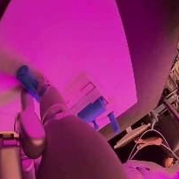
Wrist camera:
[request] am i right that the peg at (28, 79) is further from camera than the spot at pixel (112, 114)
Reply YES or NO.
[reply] NO
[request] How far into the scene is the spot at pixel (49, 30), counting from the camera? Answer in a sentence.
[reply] It's about 96 millimeters away.
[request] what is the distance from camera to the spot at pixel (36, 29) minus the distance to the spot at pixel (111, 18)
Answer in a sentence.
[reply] That's about -36 millimeters.
